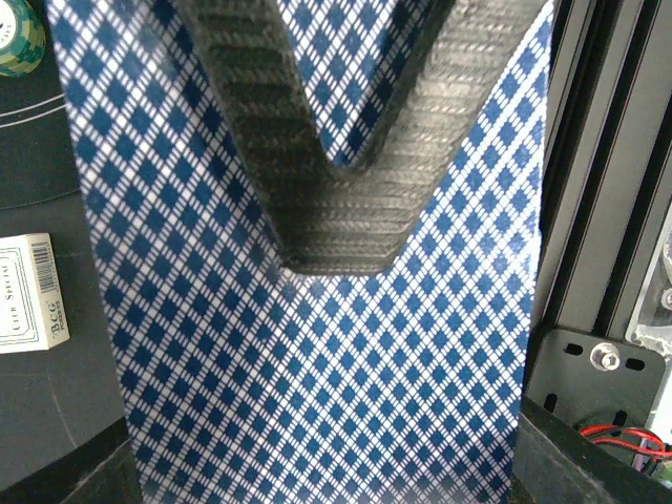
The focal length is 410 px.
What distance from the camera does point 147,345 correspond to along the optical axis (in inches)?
2.38

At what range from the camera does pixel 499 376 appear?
6.8 centimetres

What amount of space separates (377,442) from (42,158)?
0.257 metres

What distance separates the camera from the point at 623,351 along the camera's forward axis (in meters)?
0.223

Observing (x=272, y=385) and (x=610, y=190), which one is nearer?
(x=272, y=385)

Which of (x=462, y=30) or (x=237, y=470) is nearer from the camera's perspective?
(x=462, y=30)

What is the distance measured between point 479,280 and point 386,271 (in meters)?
0.015

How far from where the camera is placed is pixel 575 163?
22.3cm

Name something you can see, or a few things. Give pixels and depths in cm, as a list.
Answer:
- black rail (587,210): 22.6 cm

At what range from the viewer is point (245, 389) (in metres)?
0.063

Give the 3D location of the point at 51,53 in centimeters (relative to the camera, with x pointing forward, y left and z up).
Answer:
(22.5, 15.7, 11.1)

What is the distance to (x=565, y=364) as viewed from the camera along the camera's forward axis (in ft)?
0.739

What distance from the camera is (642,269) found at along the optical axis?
8.94 inches

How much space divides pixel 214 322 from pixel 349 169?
0.030m

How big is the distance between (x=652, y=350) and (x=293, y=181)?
25.6 cm

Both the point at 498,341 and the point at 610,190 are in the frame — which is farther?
the point at 610,190

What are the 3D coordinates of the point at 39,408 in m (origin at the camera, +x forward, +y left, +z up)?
(0.252, 0.184, -0.095)

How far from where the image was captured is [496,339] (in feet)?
0.216
